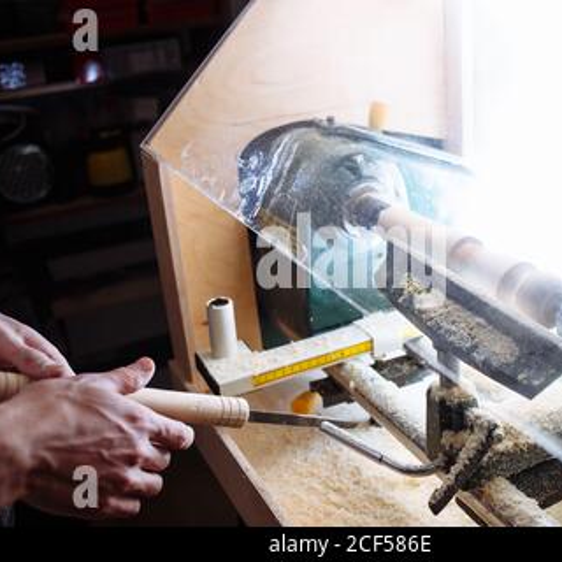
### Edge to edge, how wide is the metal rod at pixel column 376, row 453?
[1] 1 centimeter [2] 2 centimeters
1

